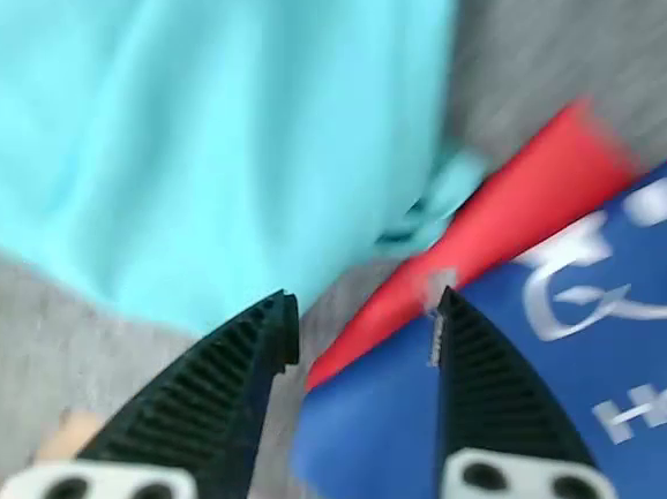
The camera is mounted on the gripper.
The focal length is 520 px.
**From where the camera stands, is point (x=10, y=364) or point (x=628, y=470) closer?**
Point (x=628, y=470)

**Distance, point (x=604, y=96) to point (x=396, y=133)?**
Roughly 0.065 m

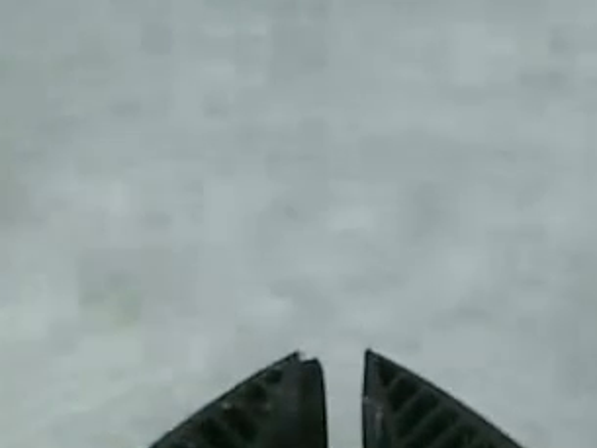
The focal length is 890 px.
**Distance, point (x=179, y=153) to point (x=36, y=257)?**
Roughly 0.045 m

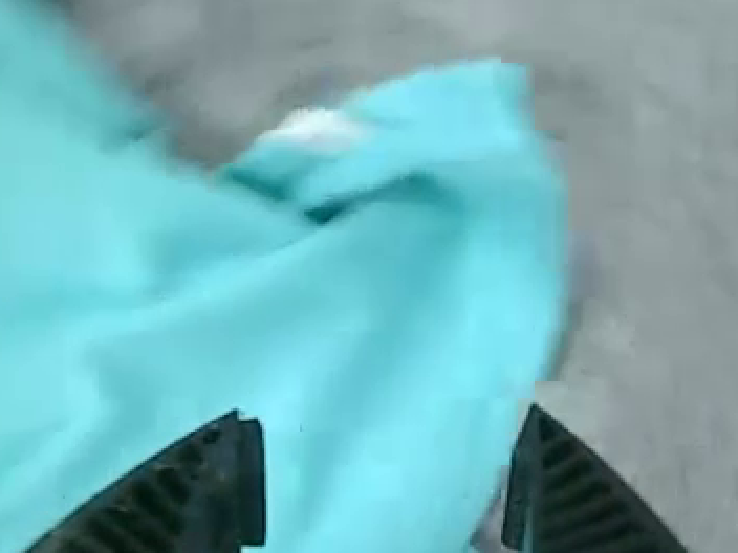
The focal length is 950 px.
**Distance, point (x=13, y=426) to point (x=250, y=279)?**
Roughly 0.072 m

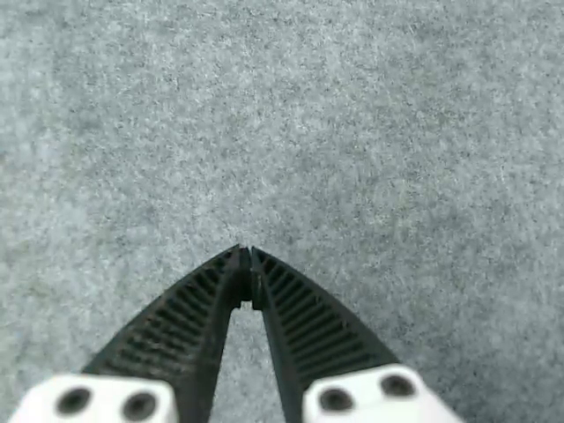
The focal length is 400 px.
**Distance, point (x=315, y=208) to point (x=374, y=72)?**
Roughly 0.071 m

